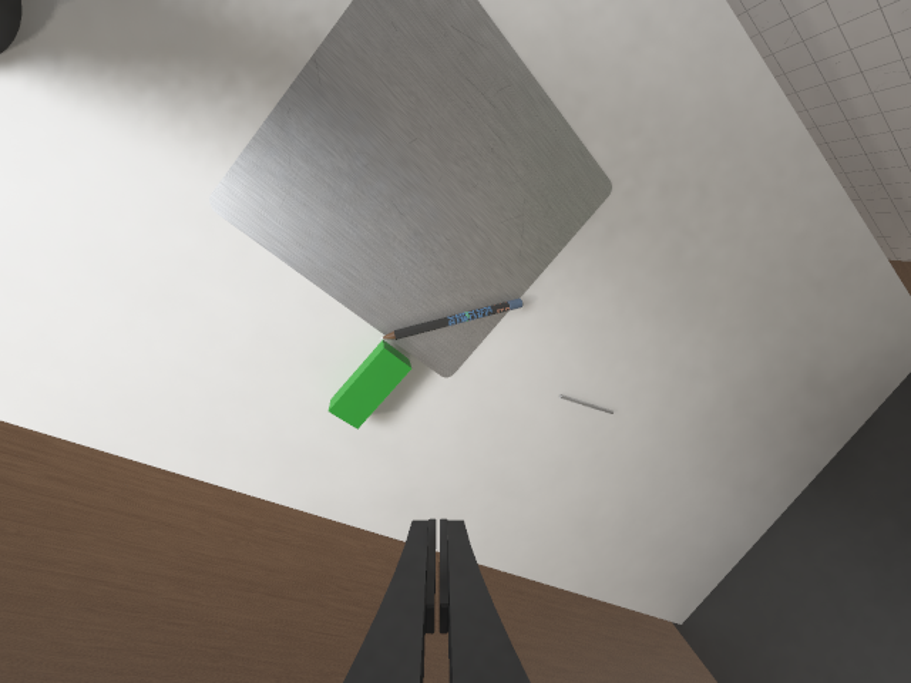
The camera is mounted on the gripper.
| the block lateral position vs fingertips | left: 6.5 cm |
| lateral gap from the jaws to point column 476, row 263 | right: 3.4 cm |
| required end effector move to reach point column 43, row 302 | left: 29.5 cm / up: 2.2 cm / forward: 19.5 cm |
| remaining stroke from the jaw tips to the driver bit | 28.3 cm |
| distance, fingertips to the pencil | 24.6 cm |
| point column 245, row 275 from fingertips, gripper axes | left: 15.9 cm / up: 3.8 cm / forward: 22.1 cm |
